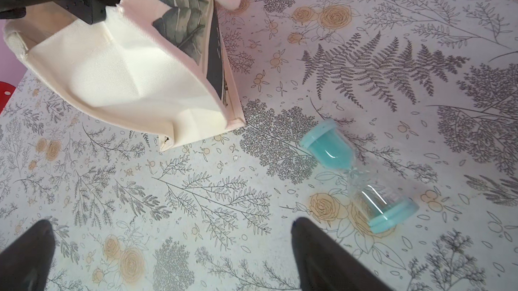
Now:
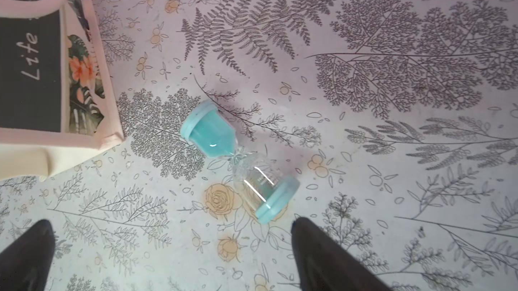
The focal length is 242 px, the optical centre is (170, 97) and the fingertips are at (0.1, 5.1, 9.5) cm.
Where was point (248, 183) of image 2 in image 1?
[365, 195]
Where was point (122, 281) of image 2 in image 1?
[217, 254]
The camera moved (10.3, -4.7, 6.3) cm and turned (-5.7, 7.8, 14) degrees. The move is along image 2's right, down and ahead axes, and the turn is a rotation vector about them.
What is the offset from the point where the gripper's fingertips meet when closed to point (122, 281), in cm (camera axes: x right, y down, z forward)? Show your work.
Match in image 1: (217, 254)
Lens distortion: small
With the camera's turn undone = (217, 254) rotated by (5.7, -7.8, -14) degrees = (213, 208)
Shift in x = 213 − 122 = 91 px
Pixels from centre = 213 − 170 = 43 px
Depth = (focal length × move right − pixels from centre × move ahead) / shift = (242 × 10.3 − 43 × 6.3) / 91 = (2492.6 − 270.9) / 91 = 2221.7 / 91 = 24.4 cm
Right of the camera ≈ -4.8 cm
Down from the camera ≈ 17.4 cm
Offset = (right, down, depth) − fingertips = (-4.8, 17.4, 24.4) − (0.1, 5.1, 9.5) = (-4.9, 12.3, 14.9) cm
Is that point where the fingertips would close? no
